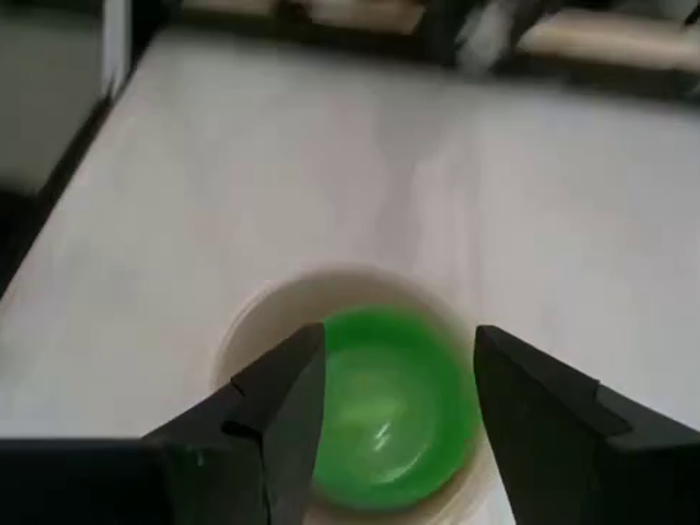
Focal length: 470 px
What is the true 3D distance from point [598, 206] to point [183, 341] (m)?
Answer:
0.42 m
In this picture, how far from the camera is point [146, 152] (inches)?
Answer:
19 in
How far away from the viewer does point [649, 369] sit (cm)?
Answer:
38 cm
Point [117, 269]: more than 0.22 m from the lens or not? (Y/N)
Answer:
Y
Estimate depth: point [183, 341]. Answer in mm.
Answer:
357 mm
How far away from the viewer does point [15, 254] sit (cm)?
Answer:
39 cm
